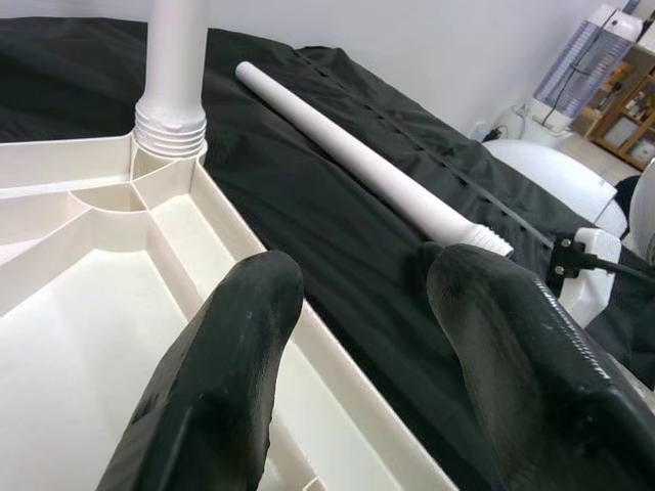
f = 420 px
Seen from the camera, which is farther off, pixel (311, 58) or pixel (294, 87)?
pixel (311, 58)
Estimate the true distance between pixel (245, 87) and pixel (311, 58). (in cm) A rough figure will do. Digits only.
18
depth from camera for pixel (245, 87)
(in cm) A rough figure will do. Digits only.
47
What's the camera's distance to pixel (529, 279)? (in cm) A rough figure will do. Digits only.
7
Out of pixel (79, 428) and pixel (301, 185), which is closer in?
pixel (79, 428)
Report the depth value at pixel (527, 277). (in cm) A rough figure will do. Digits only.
7
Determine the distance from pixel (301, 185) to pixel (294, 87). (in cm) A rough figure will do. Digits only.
21
